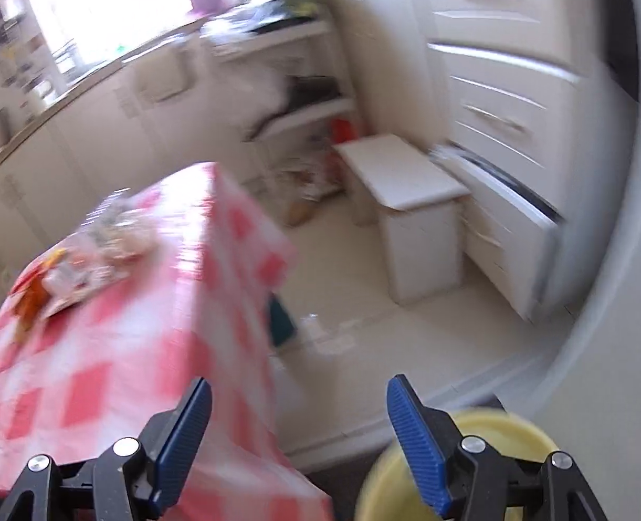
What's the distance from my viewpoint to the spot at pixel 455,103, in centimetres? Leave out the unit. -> 54.3
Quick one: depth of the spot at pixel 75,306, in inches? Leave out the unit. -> 11.7
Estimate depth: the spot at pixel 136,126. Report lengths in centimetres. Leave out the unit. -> 101.2
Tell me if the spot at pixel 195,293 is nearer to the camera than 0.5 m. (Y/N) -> Y.
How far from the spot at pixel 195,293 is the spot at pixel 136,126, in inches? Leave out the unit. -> 43.8
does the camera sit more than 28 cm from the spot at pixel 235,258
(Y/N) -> Y.
